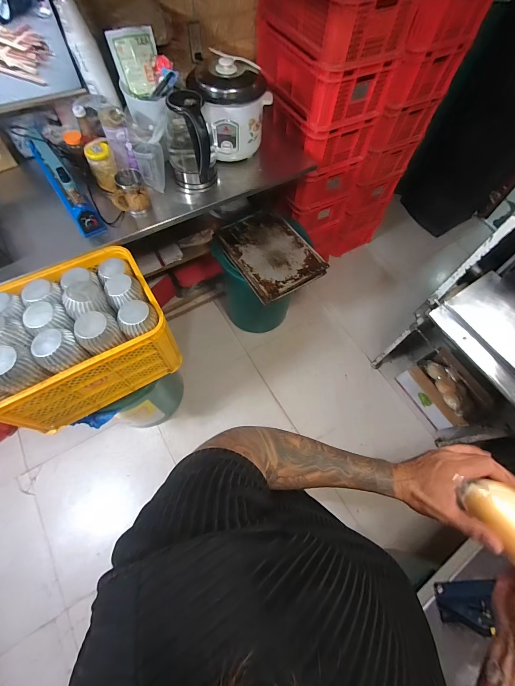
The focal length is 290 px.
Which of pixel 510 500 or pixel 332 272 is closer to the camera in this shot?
pixel 510 500

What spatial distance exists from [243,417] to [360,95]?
1410mm

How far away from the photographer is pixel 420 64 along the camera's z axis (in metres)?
1.016

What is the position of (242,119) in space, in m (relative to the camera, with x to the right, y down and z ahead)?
(-0.046, -0.705, 0.916)

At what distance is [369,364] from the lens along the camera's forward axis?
5.313ft

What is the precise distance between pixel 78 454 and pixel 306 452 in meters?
1.343

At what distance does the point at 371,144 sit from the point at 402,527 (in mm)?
1652

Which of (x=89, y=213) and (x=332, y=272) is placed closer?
(x=89, y=213)

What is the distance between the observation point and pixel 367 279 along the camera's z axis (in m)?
1.709

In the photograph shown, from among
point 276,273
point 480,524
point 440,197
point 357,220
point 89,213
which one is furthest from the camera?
point 440,197

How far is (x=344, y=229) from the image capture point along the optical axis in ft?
5.552

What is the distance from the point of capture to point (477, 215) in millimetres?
2032

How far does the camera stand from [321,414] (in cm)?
150.1

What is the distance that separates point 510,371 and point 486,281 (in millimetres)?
281

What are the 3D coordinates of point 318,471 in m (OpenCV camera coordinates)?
(0.089, 0.186, 0.420)

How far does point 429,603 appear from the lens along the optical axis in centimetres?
62.7

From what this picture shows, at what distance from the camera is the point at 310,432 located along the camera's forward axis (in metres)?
1.464

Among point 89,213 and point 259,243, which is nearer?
point 89,213

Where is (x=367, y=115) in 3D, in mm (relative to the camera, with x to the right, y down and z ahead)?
(416, -856, 1094)

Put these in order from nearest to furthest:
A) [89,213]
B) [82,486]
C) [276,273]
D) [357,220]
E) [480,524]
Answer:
1. [480,524]
2. [89,213]
3. [276,273]
4. [82,486]
5. [357,220]

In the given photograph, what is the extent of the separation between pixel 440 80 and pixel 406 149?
0.890 ft

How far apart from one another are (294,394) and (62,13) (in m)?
1.517

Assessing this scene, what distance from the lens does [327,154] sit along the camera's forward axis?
115.9 centimetres
